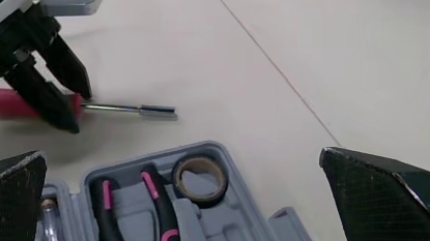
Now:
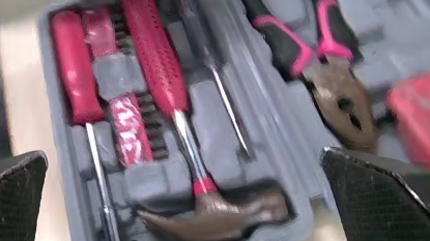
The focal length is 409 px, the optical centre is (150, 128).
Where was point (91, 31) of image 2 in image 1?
out of view
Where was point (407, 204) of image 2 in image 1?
on the gripper
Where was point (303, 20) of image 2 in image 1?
out of view
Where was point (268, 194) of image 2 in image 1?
out of view
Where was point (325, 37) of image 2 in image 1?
out of view
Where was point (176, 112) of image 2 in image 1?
out of view
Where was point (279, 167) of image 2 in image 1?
out of view
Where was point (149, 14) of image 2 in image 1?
hidden
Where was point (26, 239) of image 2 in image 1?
on the gripper
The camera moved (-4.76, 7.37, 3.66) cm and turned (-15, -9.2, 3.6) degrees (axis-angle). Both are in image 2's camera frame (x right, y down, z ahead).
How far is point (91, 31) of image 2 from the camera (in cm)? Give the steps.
Match in image 1: out of view, so can't triangulate
Depth by eye ≈ 27.8 cm
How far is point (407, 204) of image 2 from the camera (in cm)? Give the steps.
Match in image 1: it moves with the camera, so can't triangulate
Depth by eye ≈ 7.0 cm
